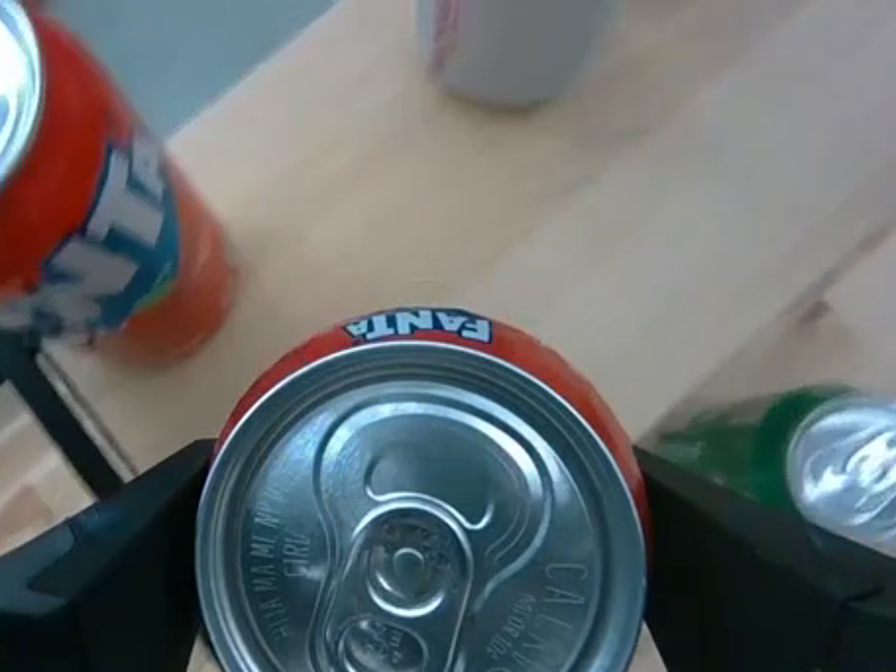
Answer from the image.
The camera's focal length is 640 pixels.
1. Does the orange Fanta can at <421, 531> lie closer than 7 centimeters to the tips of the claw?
Yes.
